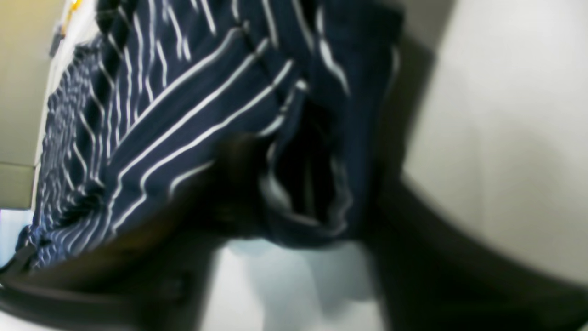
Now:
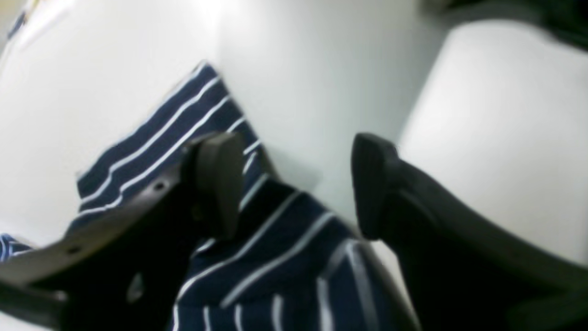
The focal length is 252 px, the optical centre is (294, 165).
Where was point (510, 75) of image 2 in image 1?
out of view
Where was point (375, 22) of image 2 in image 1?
out of view
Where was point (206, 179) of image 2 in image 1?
moved
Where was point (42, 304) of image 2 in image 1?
on the gripper
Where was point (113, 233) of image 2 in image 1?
on the gripper
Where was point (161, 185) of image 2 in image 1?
on the gripper
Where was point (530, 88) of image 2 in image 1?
out of view
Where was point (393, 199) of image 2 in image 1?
on the gripper
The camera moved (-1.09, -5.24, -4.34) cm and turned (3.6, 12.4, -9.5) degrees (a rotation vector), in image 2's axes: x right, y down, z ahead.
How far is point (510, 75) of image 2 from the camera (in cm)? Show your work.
Match in image 1: out of view, so can't triangulate
Depth by eye ~ 14.8 cm
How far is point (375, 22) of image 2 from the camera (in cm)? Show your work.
Match in image 1: out of view, so can't triangulate
Depth by eye ~ 18.7 cm
